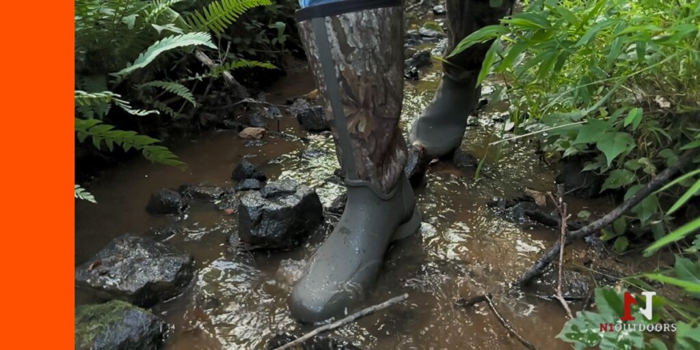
> How long would a straight line from the fern frond at pixel (124, 141) to the fallen stick at pixel (607, 217) be? Answer in m. Digits only.
0.9
> What distance is the fallen stick at pixel (607, 217) from the camera at? Answer in m. Digits only.
1.2
